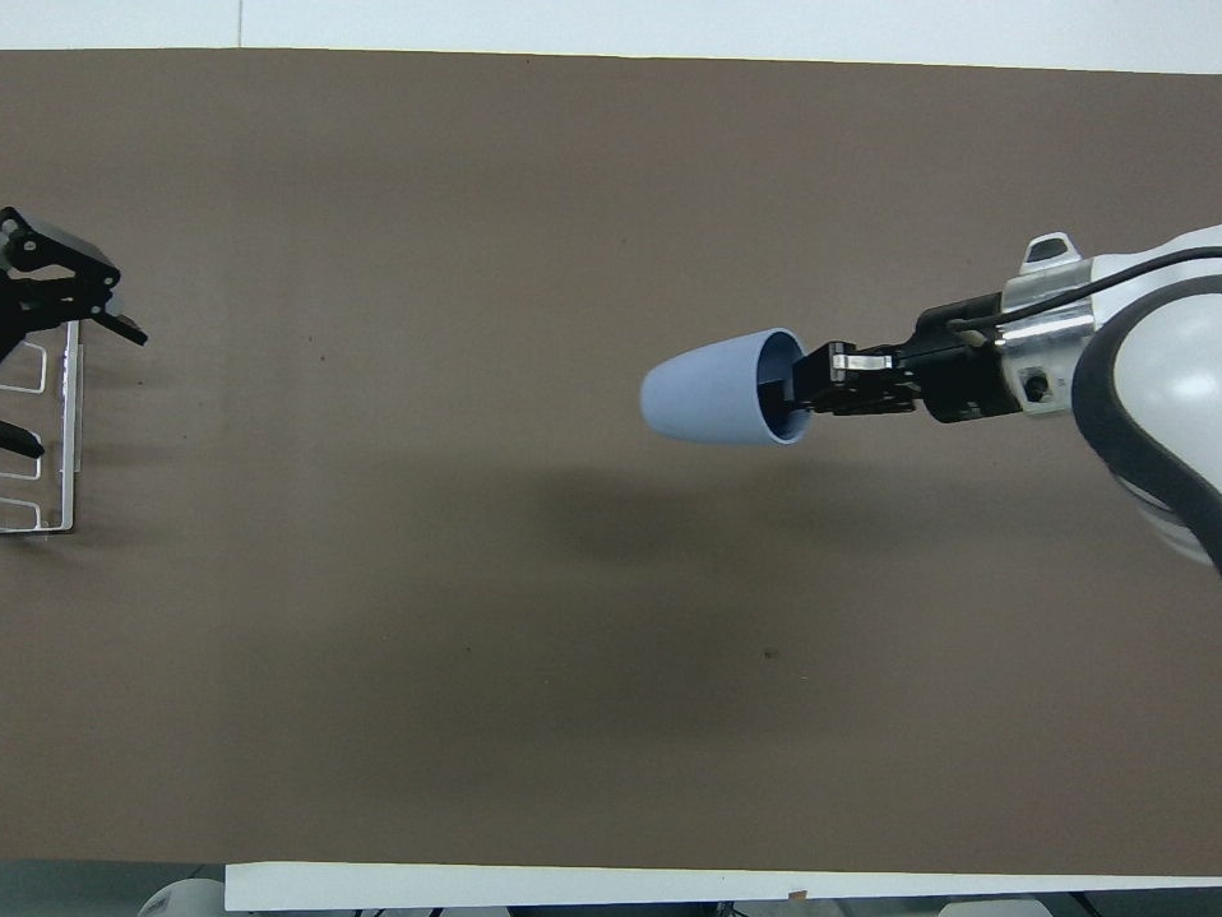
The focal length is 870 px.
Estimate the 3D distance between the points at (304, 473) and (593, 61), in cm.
50.6
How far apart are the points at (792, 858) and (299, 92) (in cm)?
89.5
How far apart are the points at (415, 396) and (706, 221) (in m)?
0.339
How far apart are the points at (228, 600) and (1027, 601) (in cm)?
77.1
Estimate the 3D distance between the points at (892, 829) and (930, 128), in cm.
69.1
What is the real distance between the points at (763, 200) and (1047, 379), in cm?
45.9
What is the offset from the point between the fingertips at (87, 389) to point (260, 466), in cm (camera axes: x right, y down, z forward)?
-2.3, 4.9, 31.6
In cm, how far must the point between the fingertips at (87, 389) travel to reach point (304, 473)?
32.3
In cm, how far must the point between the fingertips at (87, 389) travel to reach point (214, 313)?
34.3
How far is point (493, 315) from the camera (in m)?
0.867
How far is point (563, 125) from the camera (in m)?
0.882
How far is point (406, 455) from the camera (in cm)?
84.9
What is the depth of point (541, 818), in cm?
82.2
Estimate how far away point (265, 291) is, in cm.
86.4
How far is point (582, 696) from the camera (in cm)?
83.8
